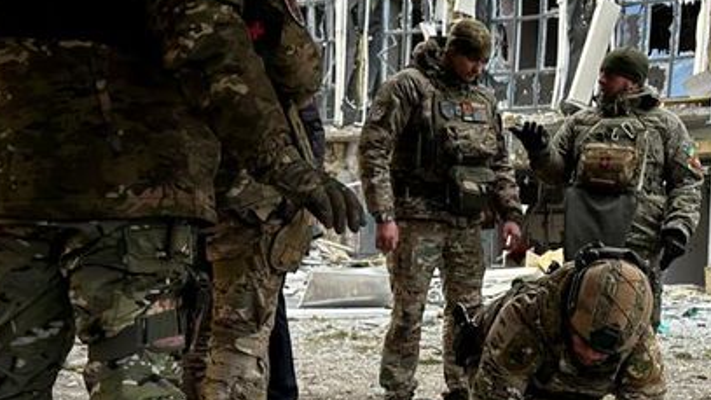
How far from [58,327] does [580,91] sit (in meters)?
18.2

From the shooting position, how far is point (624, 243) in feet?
17.7

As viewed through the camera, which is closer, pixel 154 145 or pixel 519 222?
pixel 154 145

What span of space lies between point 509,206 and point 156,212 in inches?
126

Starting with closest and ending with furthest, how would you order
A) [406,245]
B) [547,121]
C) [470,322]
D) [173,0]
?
1. [173,0]
2. [470,322]
3. [406,245]
4. [547,121]

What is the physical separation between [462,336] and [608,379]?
33.0 inches

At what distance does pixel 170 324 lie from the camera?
8.47ft

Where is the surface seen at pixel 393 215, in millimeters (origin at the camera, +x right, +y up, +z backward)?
(186, -75, -5245)

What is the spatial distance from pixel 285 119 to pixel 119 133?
372mm

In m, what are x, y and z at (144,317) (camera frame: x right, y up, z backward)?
(-0.47, -0.26, -2.54)

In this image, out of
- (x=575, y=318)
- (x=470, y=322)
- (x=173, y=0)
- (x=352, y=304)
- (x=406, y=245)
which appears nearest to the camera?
(x=173, y=0)

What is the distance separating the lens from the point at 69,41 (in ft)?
8.34

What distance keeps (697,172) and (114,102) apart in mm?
3769

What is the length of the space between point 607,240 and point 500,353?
1996 mm

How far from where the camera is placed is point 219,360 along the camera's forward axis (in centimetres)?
385

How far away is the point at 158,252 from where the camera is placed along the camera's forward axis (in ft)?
8.45

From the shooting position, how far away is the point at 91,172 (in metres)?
2.51

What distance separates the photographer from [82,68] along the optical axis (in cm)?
254

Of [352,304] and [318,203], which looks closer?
[318,203]

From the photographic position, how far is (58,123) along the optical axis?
253cm

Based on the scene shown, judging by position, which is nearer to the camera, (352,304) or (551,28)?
(352,304)

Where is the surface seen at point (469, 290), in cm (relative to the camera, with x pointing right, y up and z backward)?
(57, -45, -545)

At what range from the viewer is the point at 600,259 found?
11.2 feet
